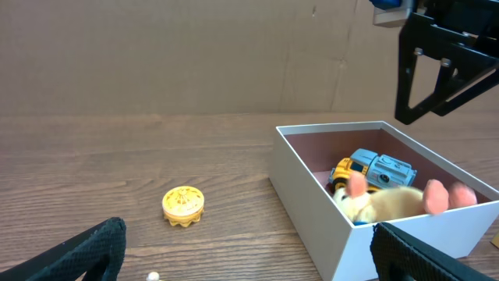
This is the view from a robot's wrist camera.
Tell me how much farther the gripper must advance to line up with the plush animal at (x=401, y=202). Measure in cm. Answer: The plush animal at (x=401, y=202): 15.5 cm.
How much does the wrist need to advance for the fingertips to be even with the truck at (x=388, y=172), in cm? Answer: The truck at (x=388, y=172) is 20.9 cm ahead.
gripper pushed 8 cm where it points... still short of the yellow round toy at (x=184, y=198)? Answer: Yes
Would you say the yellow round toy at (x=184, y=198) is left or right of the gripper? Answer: Left, I think.
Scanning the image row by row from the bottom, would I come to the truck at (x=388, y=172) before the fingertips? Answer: No.
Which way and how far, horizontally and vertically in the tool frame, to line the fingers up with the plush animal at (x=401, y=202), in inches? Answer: To line the gripper up with the plush animal at (x=401, y=202) in its own frame, it should move 6.7 in to the right and 4.5 in down.
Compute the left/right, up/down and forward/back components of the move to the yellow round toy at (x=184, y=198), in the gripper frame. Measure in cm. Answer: It's 8.2 cm to the left, 13.2 cm down and 18.3 cm forward in the gripper's frame.
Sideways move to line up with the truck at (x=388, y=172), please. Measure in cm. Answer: Maybe 18.2 cm to the right.
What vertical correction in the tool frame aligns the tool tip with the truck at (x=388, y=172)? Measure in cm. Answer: The up/down offset of the truck at (x=388, y=172) from the tool axis, in gripper coordinates, is 11.0 cm down.
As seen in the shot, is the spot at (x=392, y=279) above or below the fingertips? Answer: The spot at (x=392, y=279) appears below the fingertips in the shot.
